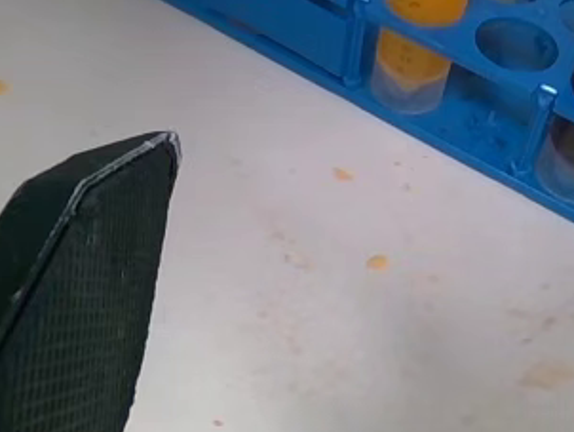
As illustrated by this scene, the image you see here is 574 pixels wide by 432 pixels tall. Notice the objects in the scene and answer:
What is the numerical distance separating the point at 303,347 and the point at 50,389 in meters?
0.16

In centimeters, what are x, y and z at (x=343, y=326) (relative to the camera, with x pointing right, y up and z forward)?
(1.7, -3.3, 23.0)

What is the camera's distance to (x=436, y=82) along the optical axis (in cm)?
26.4

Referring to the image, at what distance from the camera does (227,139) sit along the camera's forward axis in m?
0.27

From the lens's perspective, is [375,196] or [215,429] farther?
[375,196]

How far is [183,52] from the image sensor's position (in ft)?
0.97

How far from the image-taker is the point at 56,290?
6.9cm

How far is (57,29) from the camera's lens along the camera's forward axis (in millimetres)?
300

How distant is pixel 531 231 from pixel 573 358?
0.05 metres

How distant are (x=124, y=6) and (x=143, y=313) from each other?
0.805ft

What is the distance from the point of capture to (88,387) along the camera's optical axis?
7.6 centimetres

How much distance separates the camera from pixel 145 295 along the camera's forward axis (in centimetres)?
9.1

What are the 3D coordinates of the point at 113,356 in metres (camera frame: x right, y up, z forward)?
(-0.018, -0.014, 0.081)

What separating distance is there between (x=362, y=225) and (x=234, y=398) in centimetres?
7.0

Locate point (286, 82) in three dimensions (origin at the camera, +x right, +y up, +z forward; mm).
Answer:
(0, 51, 288)

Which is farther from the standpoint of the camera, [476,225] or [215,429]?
[476,225]

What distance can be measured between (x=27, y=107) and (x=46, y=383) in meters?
0.23

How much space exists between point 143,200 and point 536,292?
0.18 meters

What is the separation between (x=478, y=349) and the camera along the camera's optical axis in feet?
0.74

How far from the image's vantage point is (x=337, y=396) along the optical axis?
0.714 ft
